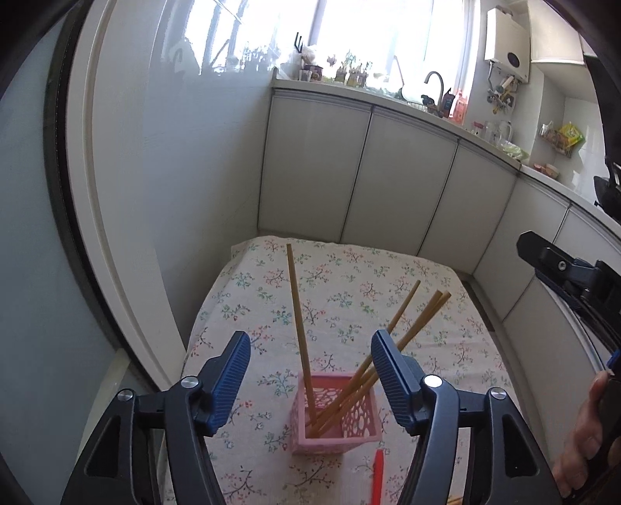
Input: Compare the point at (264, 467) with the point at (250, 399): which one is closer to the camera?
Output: point at (264, 467)
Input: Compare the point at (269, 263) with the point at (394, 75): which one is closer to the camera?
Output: point at (269, 263)
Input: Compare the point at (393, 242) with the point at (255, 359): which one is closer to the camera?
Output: point at (255, 359)
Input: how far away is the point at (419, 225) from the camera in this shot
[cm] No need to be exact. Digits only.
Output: 104
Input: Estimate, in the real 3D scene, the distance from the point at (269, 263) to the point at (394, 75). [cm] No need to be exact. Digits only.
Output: 149
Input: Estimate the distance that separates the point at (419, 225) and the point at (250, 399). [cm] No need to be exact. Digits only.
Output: 104
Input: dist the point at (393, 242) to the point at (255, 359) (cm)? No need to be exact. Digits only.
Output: 95
